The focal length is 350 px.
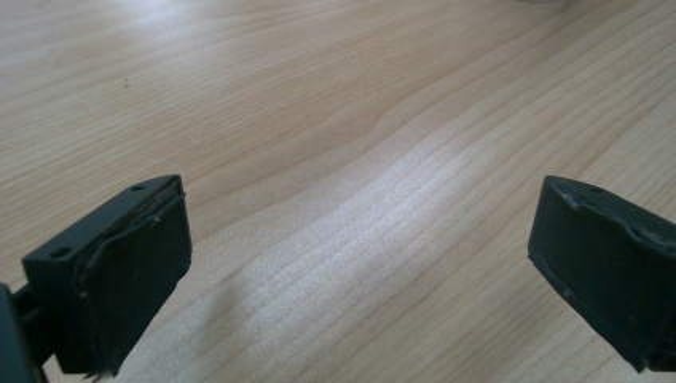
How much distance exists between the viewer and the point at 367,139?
15.1 cm

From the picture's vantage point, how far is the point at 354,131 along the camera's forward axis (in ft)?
0.503

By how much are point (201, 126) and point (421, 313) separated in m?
0.118

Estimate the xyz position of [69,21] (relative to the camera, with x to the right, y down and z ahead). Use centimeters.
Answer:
(-14.7, -9.3, 18.8)

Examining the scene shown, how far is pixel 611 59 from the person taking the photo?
18.6 centimetres

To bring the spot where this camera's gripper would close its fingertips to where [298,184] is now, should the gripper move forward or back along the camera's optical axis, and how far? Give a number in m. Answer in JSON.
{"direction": "forward", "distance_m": 0.027}

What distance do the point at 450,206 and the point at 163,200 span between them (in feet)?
0.330

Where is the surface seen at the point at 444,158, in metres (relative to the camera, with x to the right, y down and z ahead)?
(0.045, -0.014, 0.147)

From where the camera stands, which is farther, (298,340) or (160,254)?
(298,340)

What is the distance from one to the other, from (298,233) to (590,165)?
0.419 ft

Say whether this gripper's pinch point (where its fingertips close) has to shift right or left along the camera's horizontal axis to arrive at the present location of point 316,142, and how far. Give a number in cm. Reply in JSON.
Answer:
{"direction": "left", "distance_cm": 1.9}

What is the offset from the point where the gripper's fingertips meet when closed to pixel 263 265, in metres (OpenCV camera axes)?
(-0.036, 0.024, 0.009)

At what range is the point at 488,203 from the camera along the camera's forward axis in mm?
136

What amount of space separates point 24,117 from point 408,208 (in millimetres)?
171

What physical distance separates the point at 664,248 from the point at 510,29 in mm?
178

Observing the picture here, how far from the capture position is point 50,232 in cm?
12.4

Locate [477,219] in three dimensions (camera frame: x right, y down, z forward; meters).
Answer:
(0.053, 0.011, 0.133)

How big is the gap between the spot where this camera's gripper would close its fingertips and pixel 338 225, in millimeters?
23

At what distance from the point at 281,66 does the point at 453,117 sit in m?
0.088

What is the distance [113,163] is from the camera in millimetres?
141

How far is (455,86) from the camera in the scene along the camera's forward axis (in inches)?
6.70

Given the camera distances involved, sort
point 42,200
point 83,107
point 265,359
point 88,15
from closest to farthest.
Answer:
point 265,359, point 42,200, point 83,107, point 88,15

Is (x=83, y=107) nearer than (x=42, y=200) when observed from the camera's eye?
No

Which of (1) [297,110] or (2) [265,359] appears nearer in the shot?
(2) [265,359]

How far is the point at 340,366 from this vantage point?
0.105 m

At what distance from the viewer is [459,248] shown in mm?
126

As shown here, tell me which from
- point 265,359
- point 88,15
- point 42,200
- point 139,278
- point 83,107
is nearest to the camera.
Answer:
point 139,278
